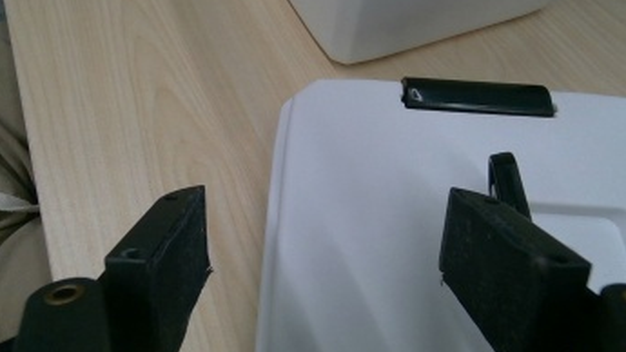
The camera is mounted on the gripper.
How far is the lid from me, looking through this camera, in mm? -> 148 millimetres.
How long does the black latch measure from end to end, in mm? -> 69 millimetres.
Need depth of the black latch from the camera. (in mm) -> 178 millimetres.
